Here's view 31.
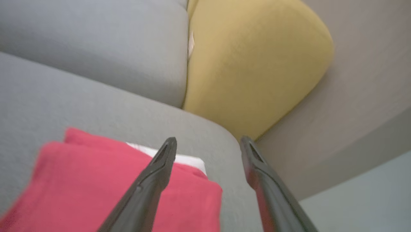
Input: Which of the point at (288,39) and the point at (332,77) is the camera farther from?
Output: The point at (332,77)
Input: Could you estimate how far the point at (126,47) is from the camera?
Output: 0.44 m
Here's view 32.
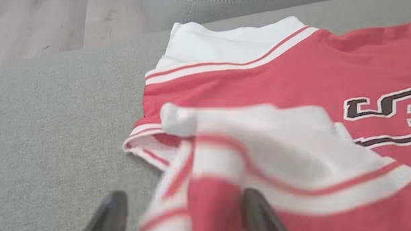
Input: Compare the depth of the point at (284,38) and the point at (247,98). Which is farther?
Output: The point at (284,38)
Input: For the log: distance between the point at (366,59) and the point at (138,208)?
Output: 0.22 m
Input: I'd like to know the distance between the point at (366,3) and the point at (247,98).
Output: 0.25 m
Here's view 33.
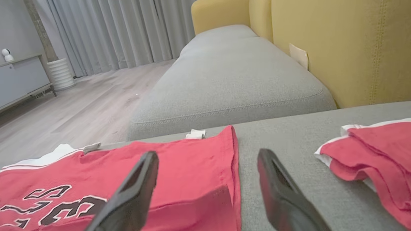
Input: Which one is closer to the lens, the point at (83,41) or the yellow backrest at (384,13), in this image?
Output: The yellow backrest at (384,13)
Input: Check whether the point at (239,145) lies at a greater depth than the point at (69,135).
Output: No
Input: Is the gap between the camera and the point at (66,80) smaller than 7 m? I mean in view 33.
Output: Yes
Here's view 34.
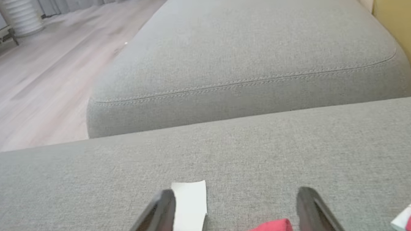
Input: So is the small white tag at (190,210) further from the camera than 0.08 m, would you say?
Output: Yes
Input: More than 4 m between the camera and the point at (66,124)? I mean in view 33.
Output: No
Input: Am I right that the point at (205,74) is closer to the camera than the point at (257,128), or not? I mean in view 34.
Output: No
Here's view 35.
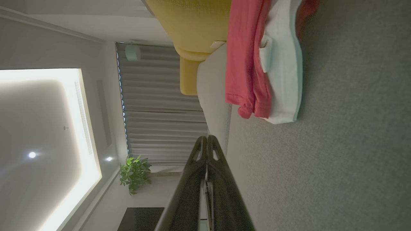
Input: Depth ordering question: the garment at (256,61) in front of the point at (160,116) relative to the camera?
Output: Yes
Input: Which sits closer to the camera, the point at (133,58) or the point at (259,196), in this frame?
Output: The point at (259,196)
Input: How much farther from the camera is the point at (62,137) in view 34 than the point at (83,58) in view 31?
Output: 0.81 m
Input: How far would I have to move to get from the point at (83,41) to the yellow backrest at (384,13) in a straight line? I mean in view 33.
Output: 4.14 m
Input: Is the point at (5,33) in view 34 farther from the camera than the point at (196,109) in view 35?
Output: No
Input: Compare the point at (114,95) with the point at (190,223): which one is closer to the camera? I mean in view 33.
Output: The point at (190,223)
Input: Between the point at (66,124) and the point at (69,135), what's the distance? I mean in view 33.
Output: 0.27 m
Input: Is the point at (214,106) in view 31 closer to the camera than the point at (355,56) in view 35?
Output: No
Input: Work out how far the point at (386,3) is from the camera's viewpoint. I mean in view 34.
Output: 0.61 m
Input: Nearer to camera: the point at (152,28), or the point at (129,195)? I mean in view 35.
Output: The point at (152,28)
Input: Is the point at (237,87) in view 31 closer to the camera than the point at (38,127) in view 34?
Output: Yes
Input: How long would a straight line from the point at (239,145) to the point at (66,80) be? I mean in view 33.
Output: 3.54 m
